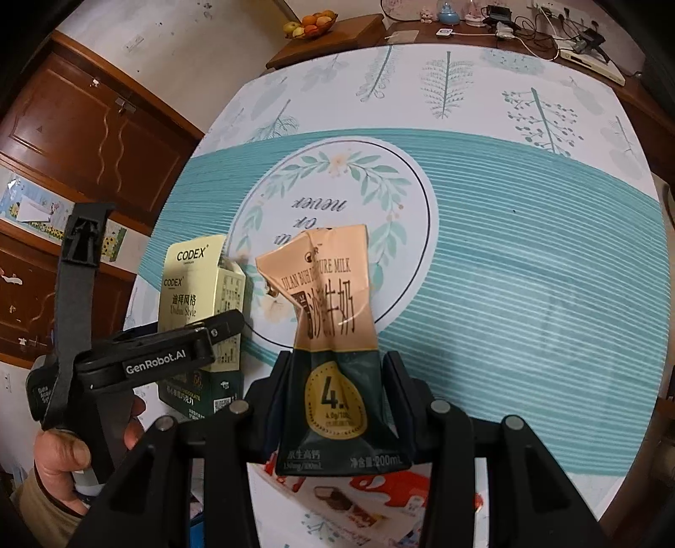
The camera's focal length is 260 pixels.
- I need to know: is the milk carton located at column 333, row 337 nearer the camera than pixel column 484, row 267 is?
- Yep.
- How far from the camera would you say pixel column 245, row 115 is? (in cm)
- About 32.5 cm.
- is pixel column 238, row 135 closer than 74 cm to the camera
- Yep.
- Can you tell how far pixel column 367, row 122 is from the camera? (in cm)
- I'd estimate 21.2 cm.
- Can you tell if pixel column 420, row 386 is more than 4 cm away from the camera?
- Yep.
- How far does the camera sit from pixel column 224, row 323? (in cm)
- That's 15.9 cm.
